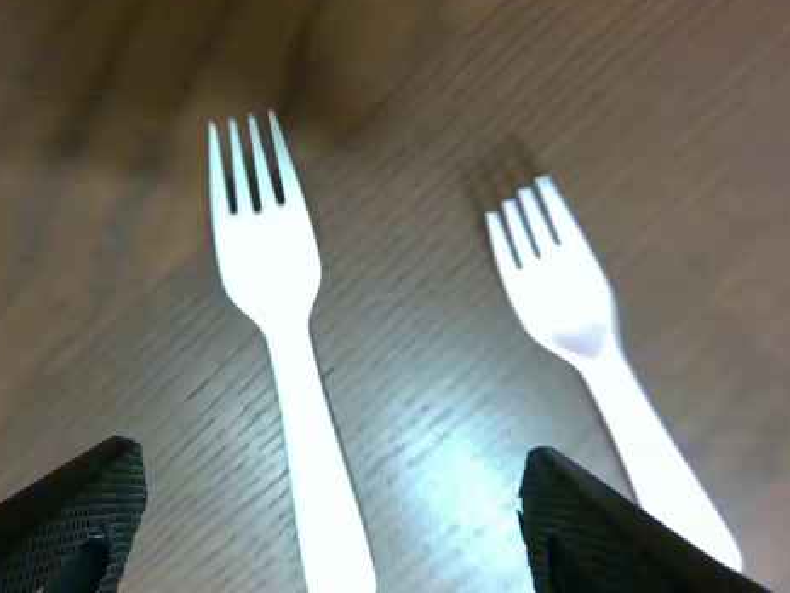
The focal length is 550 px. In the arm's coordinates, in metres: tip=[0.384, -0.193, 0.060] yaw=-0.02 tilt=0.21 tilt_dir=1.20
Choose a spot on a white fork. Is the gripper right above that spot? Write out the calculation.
White fork: at (547, 266)
Where the gripper would land: (313, 352)
Gap right in the picture ≈ 0.065 m
Gap up in the picture ≈ 0.025 m
Picture right, in the arm's axes = (cos(yaw), sin(yaw)) = (cos(-0.02), sin(-0.02)) = (1.000, -0.020)
Picture up, in the arm's axes = (-sin(yaw), cos(yaw)) = (0.020, 1.000)
Move = gap right · picture right + gap up · picture up = 0.065 · (1.000, -0.020) + 0.025 · (0.020, 1.000) = (0.066, 0.024) m
New position = tip + move = (0.384, -0.193) + (0.066, 0.024) = (0.450, -0.169) m
Length of the move = √(0.066² + 0.024²) = 0.070 m
Lined up (within 0.02 m)? 0.070 ≥ 0.02, so no
